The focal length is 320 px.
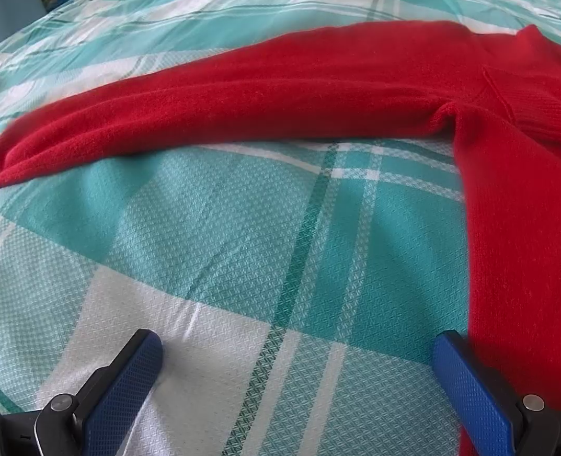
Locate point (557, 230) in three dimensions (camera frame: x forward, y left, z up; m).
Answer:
(0.094, -0.110, 0.000)

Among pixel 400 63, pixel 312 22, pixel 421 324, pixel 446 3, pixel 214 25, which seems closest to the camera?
pixel 421 324

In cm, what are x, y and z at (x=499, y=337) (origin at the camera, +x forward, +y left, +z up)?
(8.1, -6.9, -3.4)

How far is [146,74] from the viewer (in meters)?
0.206

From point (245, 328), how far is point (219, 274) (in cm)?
2.2

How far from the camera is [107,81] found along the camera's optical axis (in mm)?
212

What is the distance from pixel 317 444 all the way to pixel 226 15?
0.316 m

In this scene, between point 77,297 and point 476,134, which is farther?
point 476,134

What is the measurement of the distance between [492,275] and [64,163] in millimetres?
212

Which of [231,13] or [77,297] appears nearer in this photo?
[77,297]

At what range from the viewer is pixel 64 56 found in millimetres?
291

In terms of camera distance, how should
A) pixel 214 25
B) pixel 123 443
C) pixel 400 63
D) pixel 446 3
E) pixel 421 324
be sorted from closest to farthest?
pixel 123 443 → pixel 421 324 → pixel 400 63 → pixel 214 25 → pixel 446 3

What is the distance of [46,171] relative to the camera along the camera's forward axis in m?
0.154

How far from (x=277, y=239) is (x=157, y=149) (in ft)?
0.273

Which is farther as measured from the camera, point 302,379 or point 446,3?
point 446,3

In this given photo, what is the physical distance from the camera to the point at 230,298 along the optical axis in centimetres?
10.4

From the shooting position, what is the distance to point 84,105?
0.174 m

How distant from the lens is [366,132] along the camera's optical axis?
14.5 cm

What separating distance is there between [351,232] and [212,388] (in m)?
0.072

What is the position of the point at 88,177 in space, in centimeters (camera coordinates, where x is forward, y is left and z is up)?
(14.7, 10.1, 2.7)

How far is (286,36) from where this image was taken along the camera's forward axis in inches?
7.72

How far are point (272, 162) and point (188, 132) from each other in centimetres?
4.5

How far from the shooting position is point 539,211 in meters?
0.101
